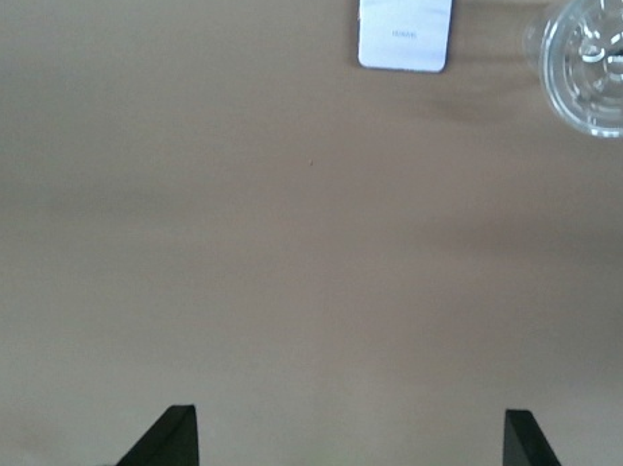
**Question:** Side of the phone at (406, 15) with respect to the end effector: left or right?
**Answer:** Hmm, right.

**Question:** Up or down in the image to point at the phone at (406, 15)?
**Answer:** Move up in the image.

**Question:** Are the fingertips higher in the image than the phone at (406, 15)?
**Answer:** Nope.

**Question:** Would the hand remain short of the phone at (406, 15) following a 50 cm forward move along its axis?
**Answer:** nope

